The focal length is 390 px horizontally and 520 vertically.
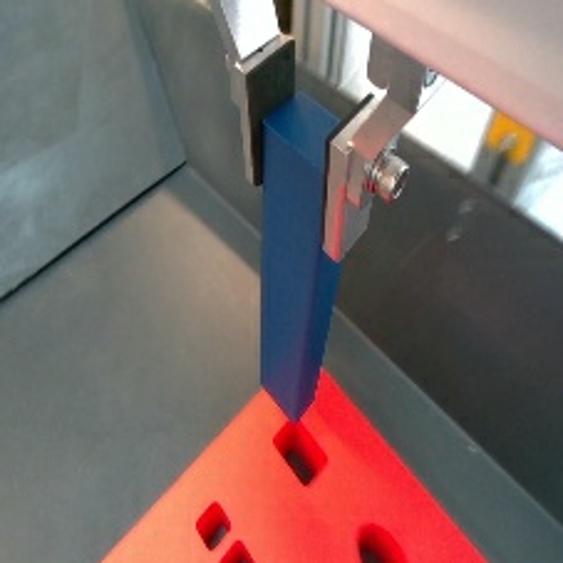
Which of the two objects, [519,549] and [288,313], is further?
[519,549]

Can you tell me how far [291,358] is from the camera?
20.2cm

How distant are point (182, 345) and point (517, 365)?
0.946 ft

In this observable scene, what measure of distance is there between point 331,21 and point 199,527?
0.347 metres

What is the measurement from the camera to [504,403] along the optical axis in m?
0.310

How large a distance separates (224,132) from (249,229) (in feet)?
0.282

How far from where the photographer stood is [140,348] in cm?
37.2

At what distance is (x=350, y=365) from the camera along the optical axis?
37.0 centimetres

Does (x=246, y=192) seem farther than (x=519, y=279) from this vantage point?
Yes

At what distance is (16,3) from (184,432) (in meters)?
0.388

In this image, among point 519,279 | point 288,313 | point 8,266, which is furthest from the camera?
point 8,266

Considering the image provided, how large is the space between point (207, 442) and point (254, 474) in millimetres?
75

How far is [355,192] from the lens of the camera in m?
0.117

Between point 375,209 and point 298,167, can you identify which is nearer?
point 298,167

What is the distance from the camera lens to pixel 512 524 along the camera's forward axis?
1.006ft

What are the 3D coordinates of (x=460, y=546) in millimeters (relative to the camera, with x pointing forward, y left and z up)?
(252, -117, -131)

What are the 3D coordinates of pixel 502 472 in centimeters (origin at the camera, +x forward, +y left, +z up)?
(32.6, -18.8, -12.2)

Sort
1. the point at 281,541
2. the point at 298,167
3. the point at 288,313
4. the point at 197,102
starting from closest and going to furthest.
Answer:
the point at 298,167
the point at 288,313
the point at 281,541
the point at 197,102

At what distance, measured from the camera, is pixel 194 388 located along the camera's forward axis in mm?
354

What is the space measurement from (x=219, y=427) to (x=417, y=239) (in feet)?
0.682

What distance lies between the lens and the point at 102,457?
12.69 inches

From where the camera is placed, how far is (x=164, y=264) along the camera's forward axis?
422 millimetres

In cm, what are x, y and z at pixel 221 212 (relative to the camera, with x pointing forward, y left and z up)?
(46.3, 7.1, 6.2)
